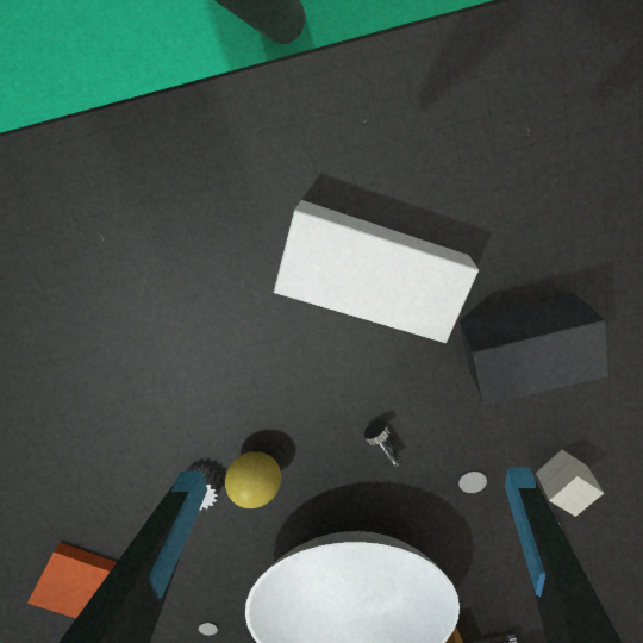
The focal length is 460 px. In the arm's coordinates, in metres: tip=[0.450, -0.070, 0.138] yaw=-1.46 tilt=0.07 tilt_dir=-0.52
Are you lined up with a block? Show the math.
Block: pixel (374, 273)
Where the gripper would land: (360, 282)
Gap right in the image ~ 0.009 m
Gap up in the image ~ 0.006 m
Image right, in the arm's axes = (cos(yaw), sin(yaw)) = (cos(-1.46), sin(-1.46)) = (0.111, -0.994)
Image up, in the arm's axes = (-sin(yaw), cos(yaw)) = (0.994, 0.111)
Move = gap right * image right + gap up * image up = 0.009 * (0.111, -0.994) + 0.006 * (0.994, 0.111) = (0.007, -0.008) m
New position = tip + move = (0.450, -0.070) + (0.007, -0.008) = (0.457, -0.078) m
Length of the move = sqrt(0.007**2 + (-0.008)**2) = 0.011 m
Lined up (within 0.02 m)? 0.011 < 0.02, so yes
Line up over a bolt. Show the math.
Bolt: pixel (379, 436)
Where the gripper would land: (360, 282)
Gap right in the image ~ 0.009 m
Gap up in the image ~ -0.122 m
Image right, in the arm's axes = (cos(yaw), sin(yaw)) = (cos(-1.46), sin(-1.46)) = (0.111, -0.994)
Image up, in the arm's axes = (-sin(yaw), cos(yaw)) = (0.994, 0.111)
Move = gap right * image right + gap up * image up = 0.009 * (0.111, -0.994) + (-0.122) * (0.994, 0.111) = (-0.120, -0.022) m
New position = tip + move = (0.450, -0.070) + (-0.120, -0.022) = (0.330, -0.092) m
Length of the move = sqrt((-0.120)**2 + (-0.022)**2) = 0.122 m
Lined up before the move (within 0.02 m)? 0.122 >= 0.02, so no
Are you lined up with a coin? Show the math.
Coin: pixel (473, 481)
Where the gripper would land: (360, 282)
Gap right in the image ~ 0.083 m
Gap up in the image ~ -0.185 m
Image right, in the arm's axes = (cos(yaw), sin(yaw)) = (cos(-1.46), sin(-1.46)) = (0.111, -0.994)
Image up, in the arm's axes = (-sin(yaw), cos(yaw)) = (0.994, 0.111)
Move = gap right * image right + gap up * image up = 0.083 * (0.111, -0.994) + (-0.185) * (0.994, 0.111) = (-0.175, -0.103) m
New position = tip + move = (0.450, -0.070) + (-0.175, -0.103) = (0.275, -0.173) m
Length of the move = sqrt((-0.175)**2 + (-0.103)**2) = 0.203 m
Lined up (within 0.02 m)? 0.203 >= 0.02, so no
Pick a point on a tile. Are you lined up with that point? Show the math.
Tile: pixel (69, 580)
Where the gripper would land: (360, 282)
Gap right in the image ~ -0.262 m
Gap up in the image ~ -0.271 m
Image right, in the arm's axes = (cos(yaw), sin(yaw)) = (cos(-1.46), sin(-1.46)) = (0.111, -0.994)
Image up, in the arm's axes = (-sin(yaw), cos(yaw)) = (0.994, 0.111)
Move = gap right * image right + gap up * image up = -0.262 * (0.111, -0.994) + (-0.271) * (0.994, 0.111) = (-0.298, 0.230) m
New position = tip + move = (0.450, -0.070) + (-0.298, 0.230) = (0.152, 0.160) m
Length of the move = sqrt((-0.298)**2 + 0.230**2) = 0.376 m
Lined up (within 0.02 m)? 0.376 >= 0.02, so no
